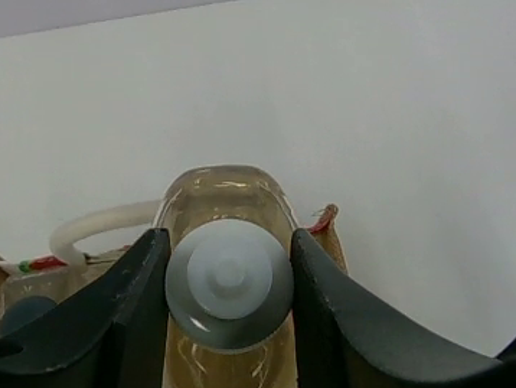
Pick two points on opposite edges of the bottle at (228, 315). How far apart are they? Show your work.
Actual size ~ 2.7 cm
Edges: (172, 316), (288, 314)
Size in pixels = sqrt((288 - 172)**2 + (316 - 314)**2) = 116 px
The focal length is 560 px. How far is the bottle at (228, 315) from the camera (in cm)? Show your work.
Distance from the camera = focal length * actual size / size in pixels = 560 * 2.7 / 116 = 13.0 cm
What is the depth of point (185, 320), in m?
0.129
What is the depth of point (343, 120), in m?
0.558
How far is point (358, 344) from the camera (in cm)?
7.5
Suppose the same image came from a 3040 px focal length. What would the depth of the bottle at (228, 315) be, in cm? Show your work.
Distance from the camera = focal length * actual size / size in pixels = 3040 * 2.7 / 116 = 70.8 cm
